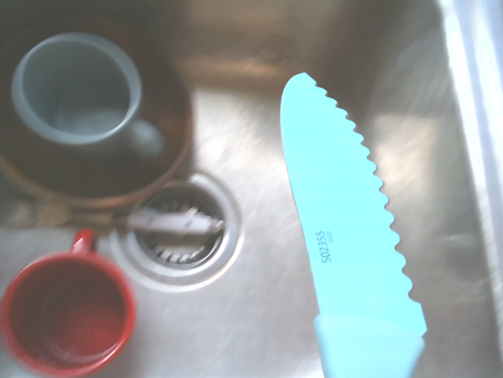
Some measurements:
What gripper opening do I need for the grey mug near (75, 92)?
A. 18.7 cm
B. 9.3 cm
B. 9.3 cm

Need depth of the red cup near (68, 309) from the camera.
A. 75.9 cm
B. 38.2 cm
B. 38.2 cm

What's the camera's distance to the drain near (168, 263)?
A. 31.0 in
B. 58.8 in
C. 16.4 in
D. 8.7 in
C. 16.4 in

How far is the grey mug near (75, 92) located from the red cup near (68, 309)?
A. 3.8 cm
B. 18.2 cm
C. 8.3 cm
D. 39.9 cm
B. 18.2 cm

